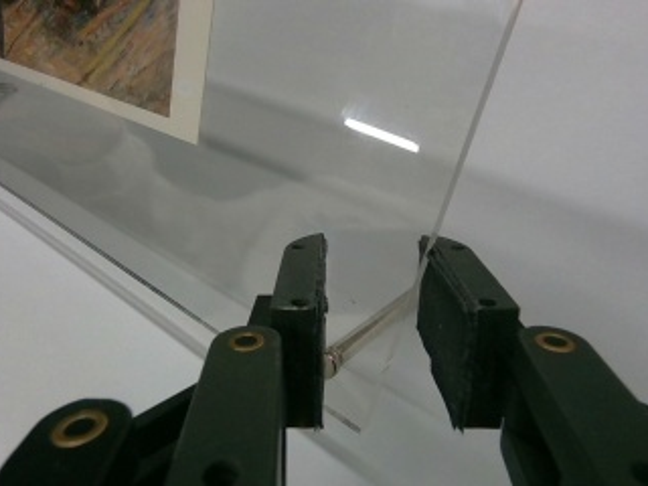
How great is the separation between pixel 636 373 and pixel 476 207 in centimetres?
8.2

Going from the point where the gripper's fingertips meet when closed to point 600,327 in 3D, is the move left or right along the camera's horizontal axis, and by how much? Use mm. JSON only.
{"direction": "right", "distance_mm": 83}

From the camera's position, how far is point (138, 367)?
16.6 cm

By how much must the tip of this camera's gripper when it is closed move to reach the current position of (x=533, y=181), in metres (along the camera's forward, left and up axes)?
(0.075, -0.079, 0.033)

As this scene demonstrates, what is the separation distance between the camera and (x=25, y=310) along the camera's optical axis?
7.49 inches

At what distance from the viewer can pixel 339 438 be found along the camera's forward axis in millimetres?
140

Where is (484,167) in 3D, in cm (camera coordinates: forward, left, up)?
(19.6, -7.3, 3.4)

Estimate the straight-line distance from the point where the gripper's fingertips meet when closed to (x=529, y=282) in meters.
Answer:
0.082

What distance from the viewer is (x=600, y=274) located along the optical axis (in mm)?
159

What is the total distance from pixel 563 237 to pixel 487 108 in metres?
0.082

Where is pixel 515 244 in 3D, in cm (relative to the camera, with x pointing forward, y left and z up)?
(17.2, -7.6, 0.0)

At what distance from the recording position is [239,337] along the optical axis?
7.2 cm

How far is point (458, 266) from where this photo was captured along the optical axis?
9.0 centimetres

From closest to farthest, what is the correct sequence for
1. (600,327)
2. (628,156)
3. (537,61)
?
(600,327) < (628,156) < (537,61)

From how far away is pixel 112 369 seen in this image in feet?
0.550

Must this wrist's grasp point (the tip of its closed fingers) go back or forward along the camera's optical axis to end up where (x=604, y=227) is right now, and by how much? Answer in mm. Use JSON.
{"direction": "forward", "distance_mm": 57}

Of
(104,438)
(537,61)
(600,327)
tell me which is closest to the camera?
(104,438)

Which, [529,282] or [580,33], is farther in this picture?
[580,33]

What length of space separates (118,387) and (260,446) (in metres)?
0.134

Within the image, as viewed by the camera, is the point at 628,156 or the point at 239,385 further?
the point at 628,156

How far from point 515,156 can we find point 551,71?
6.6 cm

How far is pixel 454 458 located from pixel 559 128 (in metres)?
0.155

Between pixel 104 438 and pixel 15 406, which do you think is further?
pixel 15 406

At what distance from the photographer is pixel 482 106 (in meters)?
0.213

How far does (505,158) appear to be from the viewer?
197 mm

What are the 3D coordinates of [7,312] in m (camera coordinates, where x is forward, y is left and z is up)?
(0.191, 0.136, -0.030)

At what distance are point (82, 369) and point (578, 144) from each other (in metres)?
0.228
